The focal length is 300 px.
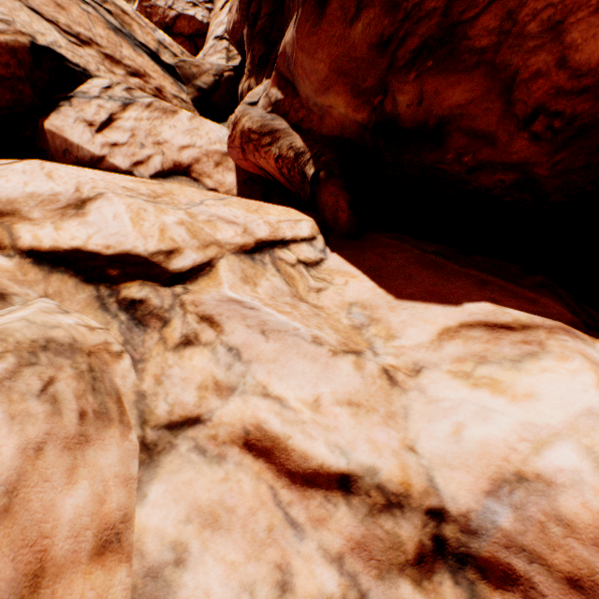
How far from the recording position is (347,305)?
243 inches

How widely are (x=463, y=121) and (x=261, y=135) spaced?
5.90 meters

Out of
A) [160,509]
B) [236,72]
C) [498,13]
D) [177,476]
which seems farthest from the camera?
[236,72]

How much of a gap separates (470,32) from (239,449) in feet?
24.3

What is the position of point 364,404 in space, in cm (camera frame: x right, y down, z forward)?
(95, 153, 435)

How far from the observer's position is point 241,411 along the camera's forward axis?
4629mm

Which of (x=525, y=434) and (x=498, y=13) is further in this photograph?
(x=498, y=13)

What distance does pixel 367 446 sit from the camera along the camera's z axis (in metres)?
4.02

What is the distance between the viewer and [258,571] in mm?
3361

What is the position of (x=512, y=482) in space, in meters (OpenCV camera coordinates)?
(2.30, 1.98, 3.24)

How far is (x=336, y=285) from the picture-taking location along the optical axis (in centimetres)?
677

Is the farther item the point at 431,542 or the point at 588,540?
the point at 431,542

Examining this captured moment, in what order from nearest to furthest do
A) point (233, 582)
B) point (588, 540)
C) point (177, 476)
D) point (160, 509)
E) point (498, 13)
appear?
point (588, 540) < point (233, 582) < point (160, 509) < point (177, 476) < point (498, 13)

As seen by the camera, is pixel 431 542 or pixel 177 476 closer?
pixel 431 542

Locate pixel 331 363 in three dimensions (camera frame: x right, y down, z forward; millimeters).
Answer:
(513, 1018, 4754)

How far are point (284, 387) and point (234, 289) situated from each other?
2.75 metres

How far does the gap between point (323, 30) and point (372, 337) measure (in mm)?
6688

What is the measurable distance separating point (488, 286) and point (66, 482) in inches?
255

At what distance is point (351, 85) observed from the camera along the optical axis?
22.6ft

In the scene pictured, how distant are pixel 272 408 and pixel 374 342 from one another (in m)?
2.07

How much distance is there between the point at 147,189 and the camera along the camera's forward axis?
27.7 feet

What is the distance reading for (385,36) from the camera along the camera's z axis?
5.98m

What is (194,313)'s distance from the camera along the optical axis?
18.5 ft
